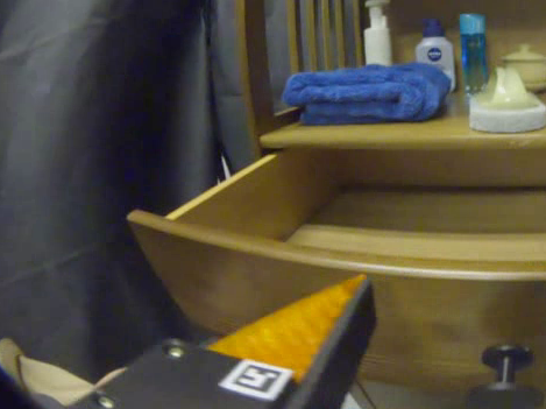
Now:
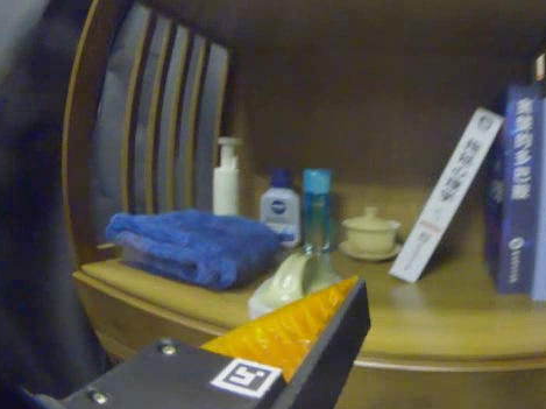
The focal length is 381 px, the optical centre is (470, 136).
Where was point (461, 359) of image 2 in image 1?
out of view
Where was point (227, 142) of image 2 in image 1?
[375, 3]
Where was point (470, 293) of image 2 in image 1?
out of view
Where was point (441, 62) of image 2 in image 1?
out of view
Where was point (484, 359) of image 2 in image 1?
out of view
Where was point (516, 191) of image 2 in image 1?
out of view
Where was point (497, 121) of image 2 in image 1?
out of view
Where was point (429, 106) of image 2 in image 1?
out of view
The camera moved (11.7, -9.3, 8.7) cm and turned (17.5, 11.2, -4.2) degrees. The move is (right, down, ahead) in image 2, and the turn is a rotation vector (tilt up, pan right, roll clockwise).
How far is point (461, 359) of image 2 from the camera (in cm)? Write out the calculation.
Match in image 1: out of view, so can't triangulate
Estimated depth ≈ 24.9 cm
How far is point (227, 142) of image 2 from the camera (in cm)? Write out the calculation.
Match in image 1: (375, 3)
Lens distortion: too large to triangulate
Estimated depth ≈ 49.4 cm
